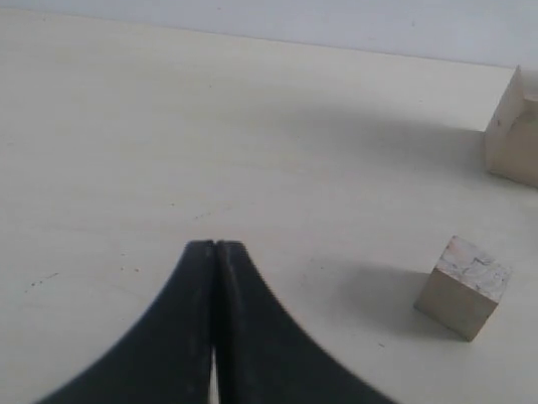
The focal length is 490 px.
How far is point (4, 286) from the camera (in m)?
0.31
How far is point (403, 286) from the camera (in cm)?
34.2
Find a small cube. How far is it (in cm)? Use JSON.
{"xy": [465, 285], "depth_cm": 29.7}
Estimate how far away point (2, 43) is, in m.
0.57
